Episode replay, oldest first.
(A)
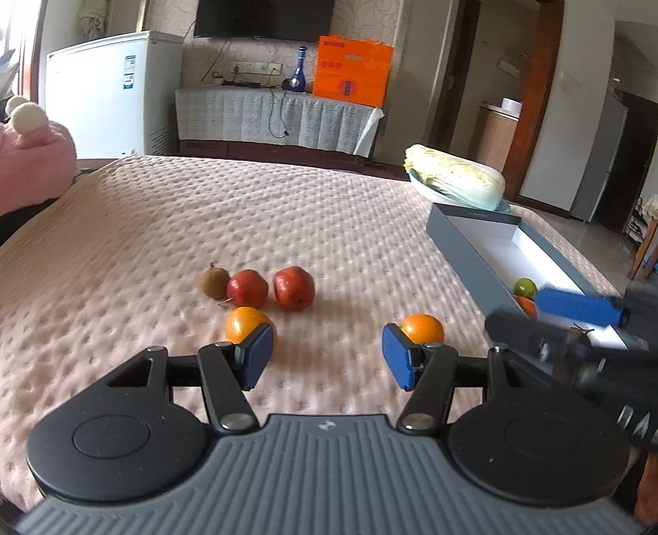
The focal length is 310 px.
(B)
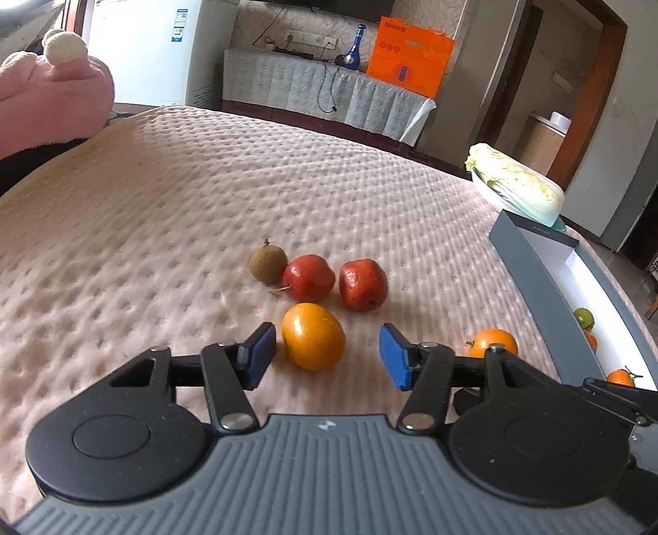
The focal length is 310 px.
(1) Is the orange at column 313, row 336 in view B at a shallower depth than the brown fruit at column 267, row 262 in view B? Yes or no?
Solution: yes
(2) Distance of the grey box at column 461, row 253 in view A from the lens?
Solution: 32.0cm
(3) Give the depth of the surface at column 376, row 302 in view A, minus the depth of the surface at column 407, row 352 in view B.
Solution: 16.6cm
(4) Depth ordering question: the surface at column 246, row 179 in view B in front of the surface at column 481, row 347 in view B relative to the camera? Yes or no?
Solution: no
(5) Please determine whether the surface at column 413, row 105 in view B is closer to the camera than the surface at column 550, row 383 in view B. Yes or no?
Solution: no
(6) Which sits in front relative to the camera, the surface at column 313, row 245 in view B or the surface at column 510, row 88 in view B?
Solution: the surface at column 313, row 245 in view B
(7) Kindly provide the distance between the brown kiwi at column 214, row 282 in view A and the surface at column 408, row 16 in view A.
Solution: 225.3cm
